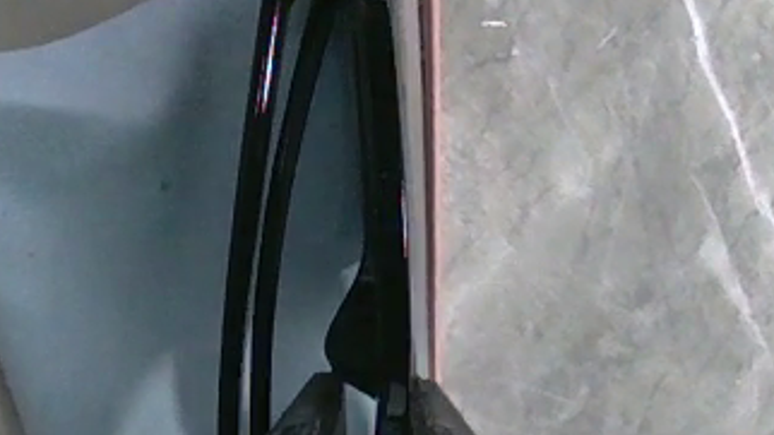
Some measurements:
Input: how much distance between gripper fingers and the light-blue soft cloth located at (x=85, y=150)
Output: 2.4 inches
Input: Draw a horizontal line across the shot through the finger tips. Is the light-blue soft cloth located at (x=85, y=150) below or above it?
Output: above
